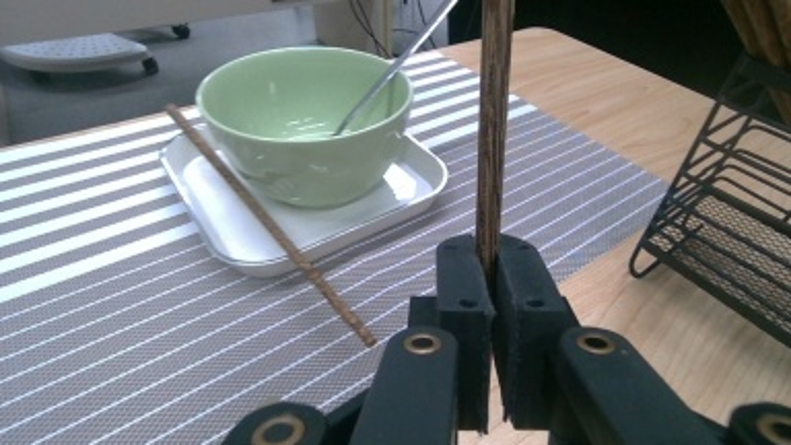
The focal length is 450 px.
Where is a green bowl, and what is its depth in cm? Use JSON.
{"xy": [277, 97], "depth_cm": 29.8}
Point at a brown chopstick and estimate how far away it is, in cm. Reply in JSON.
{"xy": [192, 134], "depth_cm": 29.6}
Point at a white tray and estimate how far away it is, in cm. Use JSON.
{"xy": [322, 231], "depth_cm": 26.7}
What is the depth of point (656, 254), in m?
0.24
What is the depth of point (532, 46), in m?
0.51
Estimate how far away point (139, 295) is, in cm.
22.8
